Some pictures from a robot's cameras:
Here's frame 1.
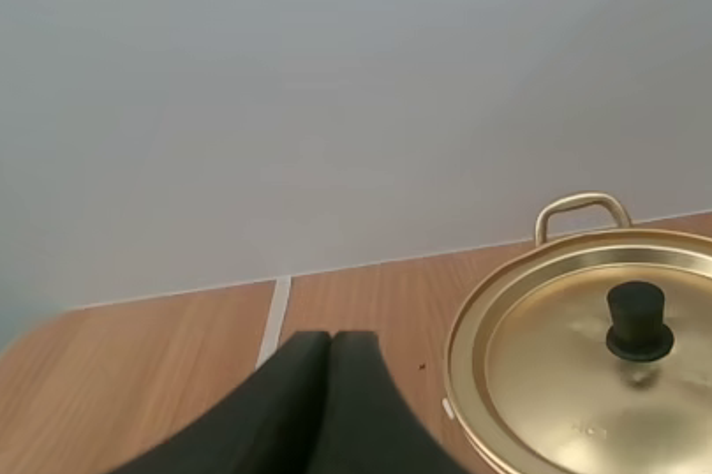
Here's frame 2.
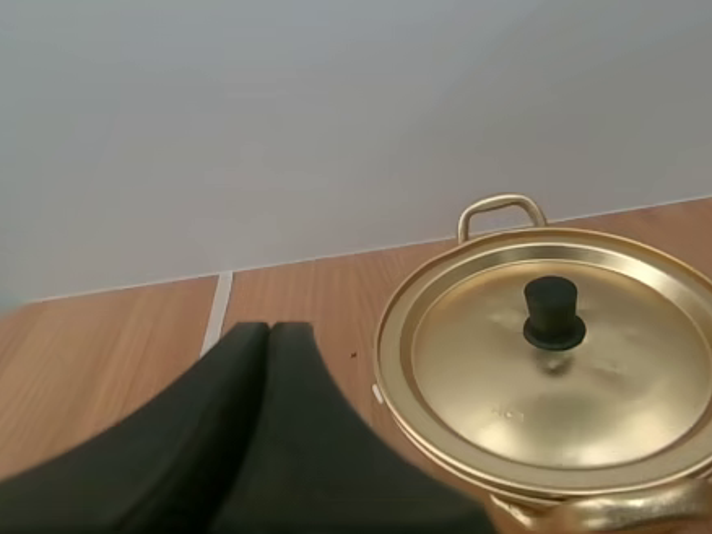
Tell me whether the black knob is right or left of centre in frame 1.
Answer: Right.
